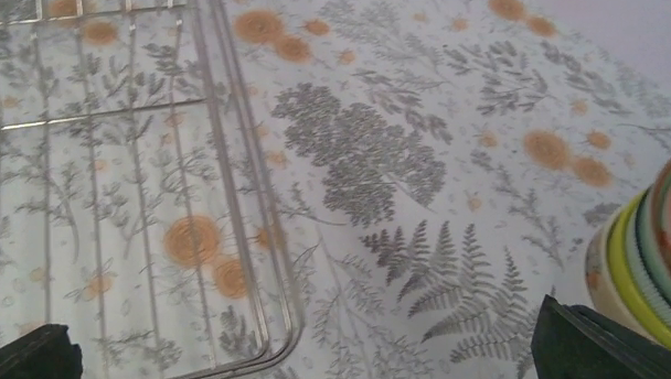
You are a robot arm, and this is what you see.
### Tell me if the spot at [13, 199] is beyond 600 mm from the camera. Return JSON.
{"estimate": false}

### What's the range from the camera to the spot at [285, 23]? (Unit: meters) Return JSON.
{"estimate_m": 0.446}

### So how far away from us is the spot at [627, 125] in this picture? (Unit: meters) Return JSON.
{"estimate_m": 0.454}

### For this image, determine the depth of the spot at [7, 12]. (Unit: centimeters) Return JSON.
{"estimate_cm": 39.7}

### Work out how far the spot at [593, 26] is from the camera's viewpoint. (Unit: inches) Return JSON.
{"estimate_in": 19.6}

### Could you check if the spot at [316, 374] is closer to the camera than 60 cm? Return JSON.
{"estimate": true}

